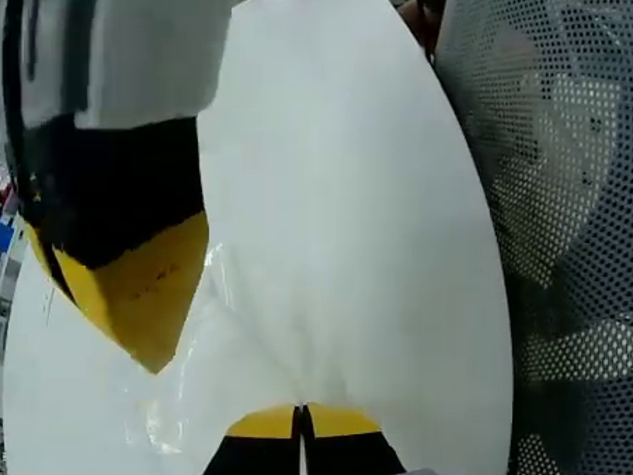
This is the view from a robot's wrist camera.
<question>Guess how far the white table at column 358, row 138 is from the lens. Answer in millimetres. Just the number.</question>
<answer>195</answer>
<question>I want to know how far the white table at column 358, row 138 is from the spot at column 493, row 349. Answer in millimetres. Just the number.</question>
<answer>152</answer>
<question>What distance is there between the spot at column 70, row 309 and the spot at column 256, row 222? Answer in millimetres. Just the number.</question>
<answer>327</answer>
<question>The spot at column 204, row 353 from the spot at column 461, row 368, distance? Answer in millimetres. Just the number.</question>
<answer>153</answer>
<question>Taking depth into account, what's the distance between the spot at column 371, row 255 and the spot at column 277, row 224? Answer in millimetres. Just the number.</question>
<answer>68</answer>
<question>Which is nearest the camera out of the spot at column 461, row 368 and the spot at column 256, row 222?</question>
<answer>spot at column 461, row 368</answer>
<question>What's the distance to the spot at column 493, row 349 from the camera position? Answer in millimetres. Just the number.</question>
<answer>110</answer>
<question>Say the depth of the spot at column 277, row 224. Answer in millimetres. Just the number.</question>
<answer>192</answer>
